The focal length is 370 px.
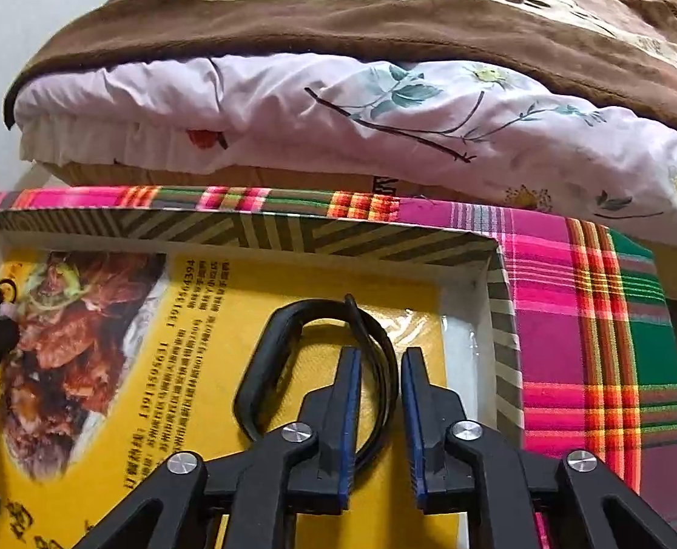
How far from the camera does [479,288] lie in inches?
5.59

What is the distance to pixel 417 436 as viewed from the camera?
0.248ft

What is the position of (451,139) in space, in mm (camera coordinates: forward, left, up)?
(346, -112, 136)

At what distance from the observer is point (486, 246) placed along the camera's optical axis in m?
0.13

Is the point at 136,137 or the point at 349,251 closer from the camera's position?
the point at 349,251

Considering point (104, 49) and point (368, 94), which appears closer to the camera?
point (368, 94)

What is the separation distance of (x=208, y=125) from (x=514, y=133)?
361 millimetres

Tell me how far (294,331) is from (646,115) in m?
0.53

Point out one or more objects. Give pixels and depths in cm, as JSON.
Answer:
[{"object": "black wristband", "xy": [284, 345], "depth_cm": 13.1}]

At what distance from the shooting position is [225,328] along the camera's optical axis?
154mm

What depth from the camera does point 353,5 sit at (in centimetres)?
49.8

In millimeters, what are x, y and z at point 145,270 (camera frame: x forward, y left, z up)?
(174, 99, 2)

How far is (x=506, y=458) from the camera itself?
6.2 centimetres

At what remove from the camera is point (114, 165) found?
52.9 centimetres

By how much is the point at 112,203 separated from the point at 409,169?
0.954ft

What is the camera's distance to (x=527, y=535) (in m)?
0.04

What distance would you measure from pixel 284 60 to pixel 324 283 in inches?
13.86

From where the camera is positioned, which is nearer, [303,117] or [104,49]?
[303,117]
